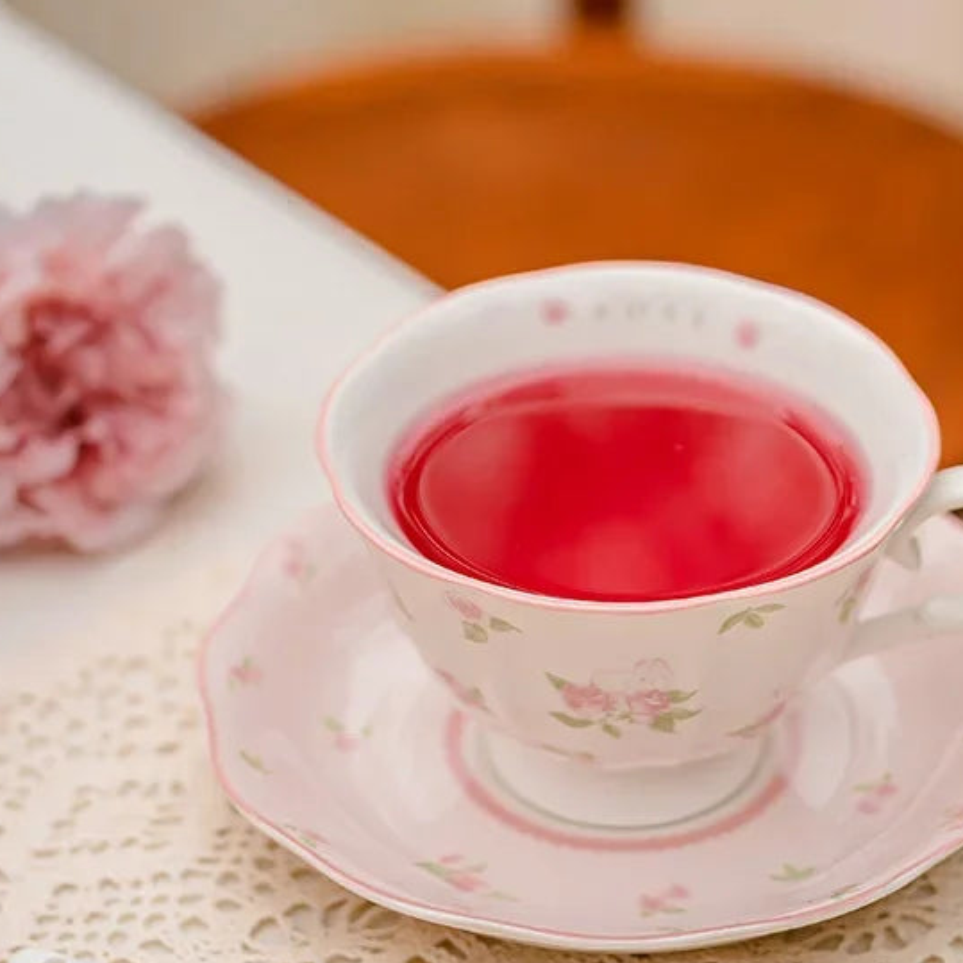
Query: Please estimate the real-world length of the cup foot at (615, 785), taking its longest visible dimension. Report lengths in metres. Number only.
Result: 0.046
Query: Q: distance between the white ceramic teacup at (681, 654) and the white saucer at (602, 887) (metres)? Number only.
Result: 0.046
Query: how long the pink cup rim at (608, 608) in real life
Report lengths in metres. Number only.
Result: 0.103
